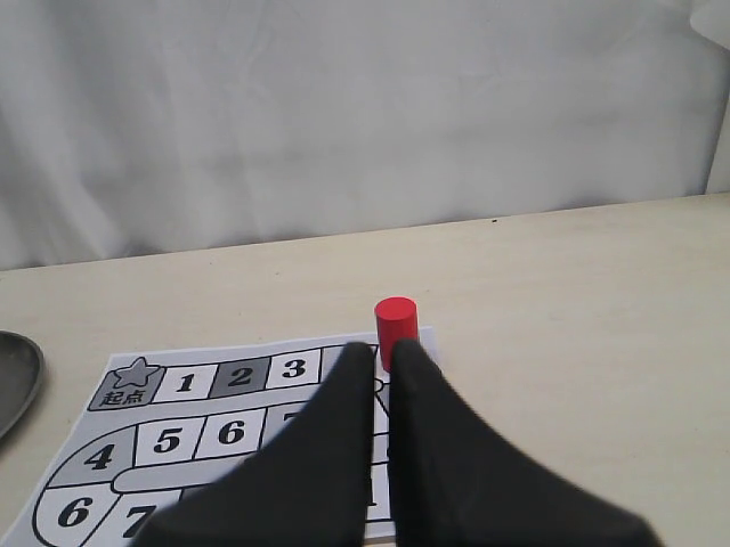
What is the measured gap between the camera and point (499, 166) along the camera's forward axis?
27.18 inches

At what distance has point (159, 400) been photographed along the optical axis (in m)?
0.467

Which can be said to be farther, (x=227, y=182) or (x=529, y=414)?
(x=227, y=182)

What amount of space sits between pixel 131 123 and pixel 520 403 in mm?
530

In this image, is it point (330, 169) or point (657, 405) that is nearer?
point (657, 405)

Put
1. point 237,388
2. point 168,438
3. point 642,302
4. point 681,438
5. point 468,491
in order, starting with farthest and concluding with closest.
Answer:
point 642,302
point 237,388
point 168,438
point 681,438
point 468,491

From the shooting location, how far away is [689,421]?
383 mm

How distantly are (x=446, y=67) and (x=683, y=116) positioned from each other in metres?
0.288

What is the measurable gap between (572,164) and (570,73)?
0.357 ft

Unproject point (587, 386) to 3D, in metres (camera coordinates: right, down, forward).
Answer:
(0.168, 0.102, 0.423)

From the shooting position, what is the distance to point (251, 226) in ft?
2.370

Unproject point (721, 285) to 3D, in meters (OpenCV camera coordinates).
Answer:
(0.330, 0.032, 0.525)

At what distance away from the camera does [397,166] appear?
0.689m

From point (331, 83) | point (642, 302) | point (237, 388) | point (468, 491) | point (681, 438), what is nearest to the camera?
point (468, 491)

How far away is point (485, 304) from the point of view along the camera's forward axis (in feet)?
1.764

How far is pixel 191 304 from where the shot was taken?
60.3 centimetres

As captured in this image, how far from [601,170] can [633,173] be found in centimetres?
4.0

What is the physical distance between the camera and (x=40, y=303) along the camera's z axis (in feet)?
2.121

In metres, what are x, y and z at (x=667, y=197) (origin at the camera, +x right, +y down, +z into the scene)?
(0.381, -0.067, 0.711)

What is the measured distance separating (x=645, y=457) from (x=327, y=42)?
49.8 cm

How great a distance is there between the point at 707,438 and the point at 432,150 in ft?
1.375

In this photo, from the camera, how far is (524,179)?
0.697 m
